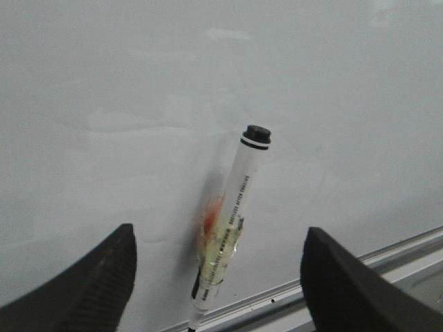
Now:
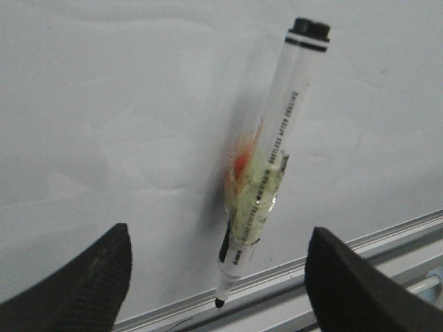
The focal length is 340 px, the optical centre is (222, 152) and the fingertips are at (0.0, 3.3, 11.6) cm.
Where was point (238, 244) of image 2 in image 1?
[206, 284]
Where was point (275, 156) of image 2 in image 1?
[233, 219]
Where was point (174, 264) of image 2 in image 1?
[155, 301]
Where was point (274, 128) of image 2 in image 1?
[232, 199]
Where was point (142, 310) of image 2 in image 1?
out of view
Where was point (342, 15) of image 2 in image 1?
[284, 115]
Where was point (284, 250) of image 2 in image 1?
[246, 287]
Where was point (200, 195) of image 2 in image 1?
[177, 246]
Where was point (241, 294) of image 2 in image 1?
[208, 326]
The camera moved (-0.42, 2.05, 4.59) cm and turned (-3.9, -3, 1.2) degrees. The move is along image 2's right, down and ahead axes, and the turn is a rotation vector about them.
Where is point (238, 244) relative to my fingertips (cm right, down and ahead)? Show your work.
Same point in image 1: (206, 284)
Lens distortion: small
With the camera's turn undone = (206, 284) rotated by (3.9, 3, -1.2) degrees = (226, 258)
Parallax in y = 258 - 244 = 14 px
Pixels from centre = 258 - 152 = 106 px
Depth = (focal length × move down - pixels from centre × move ahead) / parallax = (340 × 2.05 - 106 × 4.59) / 14 = (697 - 486.54) / 14 = 210.46 / 14 = 15.0 cm
Right of the camera = (x - centre x) × depth / focal length = (238 - 222) × 15.0 / 340 = 0.7 cm
Down from the camera = (y - centre y) × depth / focal length = (244 - 152) × 15.0 / 340 = 4.1 cm
Offset = (right, down, depth) - fingertips = (0.7, 4.1, 15.0) - (0.0, 3.3, 11.6) = (0.7, 0.8, 3.4) cm
Would closing now pinch that exact spot? no
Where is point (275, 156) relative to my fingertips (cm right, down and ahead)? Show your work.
Same point in image 1: (233, 219)
Lens distortion: small
With the camera's turn undone = (233, 219) rotated by (3.9, 3, -1.2) degrees = (252, 195)
Parallax in y = 195 - 156 = 39 px
Pixels from centre = 195 - 152 = 43 px
Depth = (focal length × move down - pixels from centre × move ahead) / parallax = (340 × 2.05 - 43 × 4.59) / 39 = (697 - 197.37) / 39 = 499.63 / 39 = 12.8 cm
Right of the camera = (x - centre x) × depth / focal length = (275 - 222) × 12.8 / 340 = 2.0 cm
Down from the camera = (y - centre y) × depth / focal length = (156 - 152) × 12.8 / 340 = 0.2 cm
Offset = (right, down, depth) - fingertips = (2.0, 0.2, 12.8) - (0.0, 3.3, 11.6) = (2.0, -3.1, 1.2) cm
Would closing now pinch that exact spot? no
